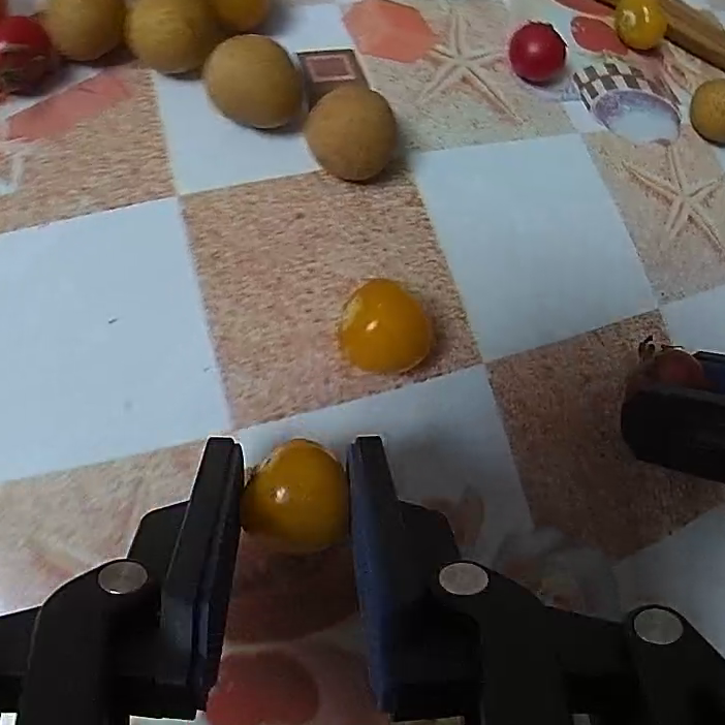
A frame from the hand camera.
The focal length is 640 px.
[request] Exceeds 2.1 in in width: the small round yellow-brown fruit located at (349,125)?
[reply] no
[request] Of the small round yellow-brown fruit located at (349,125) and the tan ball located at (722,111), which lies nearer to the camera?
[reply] The small round yellow-brown fruit, I think.
